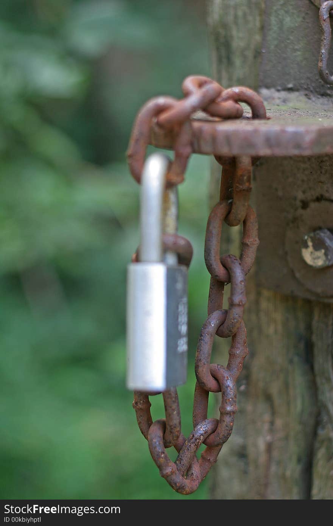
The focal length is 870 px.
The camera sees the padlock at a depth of 0.29 m.
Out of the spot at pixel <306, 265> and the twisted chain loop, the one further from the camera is the spot at pixel <306, 265>.
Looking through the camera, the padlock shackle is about 0.29 m away.
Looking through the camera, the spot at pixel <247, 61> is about 0.43 m away.
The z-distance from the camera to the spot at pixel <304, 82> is 0.40 m.
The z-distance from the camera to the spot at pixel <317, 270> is 0.40 m.
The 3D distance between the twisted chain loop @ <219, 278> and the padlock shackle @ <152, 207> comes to 0.05 m.
